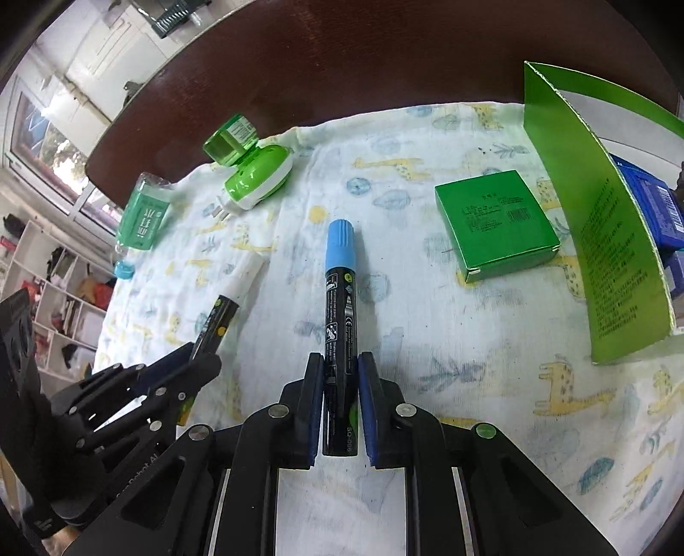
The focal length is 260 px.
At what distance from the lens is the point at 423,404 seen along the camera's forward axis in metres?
0.117

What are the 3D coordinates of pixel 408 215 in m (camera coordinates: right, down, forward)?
(0.045, -0.051, 0.164)

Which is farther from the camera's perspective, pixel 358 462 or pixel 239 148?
pixel 239 148

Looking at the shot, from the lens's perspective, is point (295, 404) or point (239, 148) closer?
point (295, 404)

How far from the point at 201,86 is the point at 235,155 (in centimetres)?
9.6

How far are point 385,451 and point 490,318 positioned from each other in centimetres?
9.2

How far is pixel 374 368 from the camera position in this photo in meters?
0.105

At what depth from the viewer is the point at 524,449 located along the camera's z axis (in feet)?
0.286

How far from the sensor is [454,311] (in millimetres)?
130

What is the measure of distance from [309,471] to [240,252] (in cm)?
17.3

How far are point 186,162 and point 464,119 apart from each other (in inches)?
12.34

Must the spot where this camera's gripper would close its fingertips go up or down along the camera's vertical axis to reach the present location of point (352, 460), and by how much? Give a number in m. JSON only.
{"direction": "down", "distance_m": 0.051}

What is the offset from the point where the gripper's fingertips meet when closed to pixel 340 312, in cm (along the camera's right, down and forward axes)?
(-0.1, -2.7, 0.2)

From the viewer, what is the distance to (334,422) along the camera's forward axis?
0.336 ft

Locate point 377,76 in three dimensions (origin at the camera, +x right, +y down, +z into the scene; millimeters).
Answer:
(31, -177, 161)

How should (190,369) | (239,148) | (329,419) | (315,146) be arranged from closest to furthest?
1. (329,419)
2. (190,369)
3. (239,148)
4. (315,146)

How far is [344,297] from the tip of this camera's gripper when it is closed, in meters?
0.035

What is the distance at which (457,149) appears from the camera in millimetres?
172

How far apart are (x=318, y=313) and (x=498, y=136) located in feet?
0.671

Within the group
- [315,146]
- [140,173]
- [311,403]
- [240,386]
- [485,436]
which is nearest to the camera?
[485,436]

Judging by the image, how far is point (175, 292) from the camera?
0.229 m

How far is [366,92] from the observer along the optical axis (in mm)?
177

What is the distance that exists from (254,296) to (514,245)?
6.68 inches

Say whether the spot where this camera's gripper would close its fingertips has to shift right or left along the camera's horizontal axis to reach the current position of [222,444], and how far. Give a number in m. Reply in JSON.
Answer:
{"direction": "left", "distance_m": 0.038}

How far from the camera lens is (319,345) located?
15.0 centimetres

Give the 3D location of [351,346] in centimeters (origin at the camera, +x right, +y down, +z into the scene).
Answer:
(0.5, 2.5, 12.2)

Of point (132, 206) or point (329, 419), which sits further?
point (132, 206)
